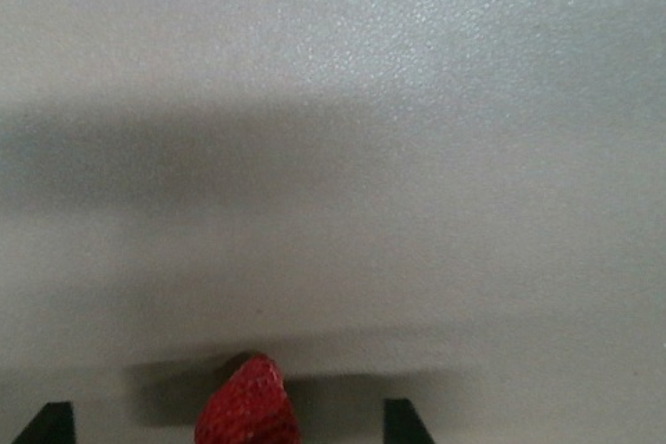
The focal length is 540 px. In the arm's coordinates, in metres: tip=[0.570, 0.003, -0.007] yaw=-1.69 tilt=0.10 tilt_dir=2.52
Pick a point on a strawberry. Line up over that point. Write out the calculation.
Strawberry: pixel (248, 425)
Spot straight below the gripper: (229, 411)
Offset right in the image ≈ 0.007 m
Offset up in the image ≈ 0.007 m, ignoring height (the point only appears below the landing spot because of the viewpoint)
Image right, in the arm's axes = (cos(yaw), sin(yaw)) = (cos(-1.69), sin(-1.69)) = (-0.119, -0.993)
Image up, in the arm's axes = (-sin(yaw), cos(yaw)) = (0.993, -0.119)
Move = offset right × image right + offset up × image up = 0.007 × (-0.119, -0.993) + 0.007 × (0.993, -0.119) = (0.006, -0.008) m
Target = tip + move = (0.570, 0.003) + (0.006, -0.008) = (0.576, -0.005) m
Length of the move = √(0.006² + (-0.008)²) = 0.010 m
Lined up before the move (within 0.02 m)? 0.010 < 0.02, so yes
